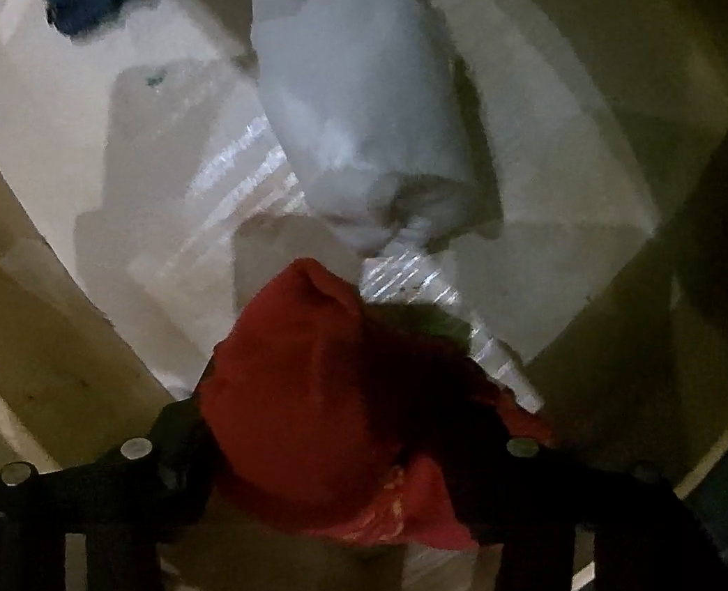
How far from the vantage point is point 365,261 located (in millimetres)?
154

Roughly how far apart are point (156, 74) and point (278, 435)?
5.32 inches

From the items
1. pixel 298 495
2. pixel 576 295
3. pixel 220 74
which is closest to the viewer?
pixel 298 495

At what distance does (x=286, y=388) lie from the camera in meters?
0.088

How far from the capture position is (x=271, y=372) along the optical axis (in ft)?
0.296

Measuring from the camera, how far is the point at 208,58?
0.133 metres

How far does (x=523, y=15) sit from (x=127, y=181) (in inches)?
6.63

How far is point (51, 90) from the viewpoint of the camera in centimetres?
12.8

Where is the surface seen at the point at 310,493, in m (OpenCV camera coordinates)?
(-0.011, 0.042, 0.084)

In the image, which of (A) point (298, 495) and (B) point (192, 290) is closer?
(A) point (298, 495)

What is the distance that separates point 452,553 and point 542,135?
173 millimetres

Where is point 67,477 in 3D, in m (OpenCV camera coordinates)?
(-0.057, 0.038, 0.064)

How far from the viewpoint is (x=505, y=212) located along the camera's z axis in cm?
15.2

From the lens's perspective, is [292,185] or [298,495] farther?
[292,185]

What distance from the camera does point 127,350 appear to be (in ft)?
0.515

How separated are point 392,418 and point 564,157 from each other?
12.1 centimetres

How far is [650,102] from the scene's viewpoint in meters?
0.145
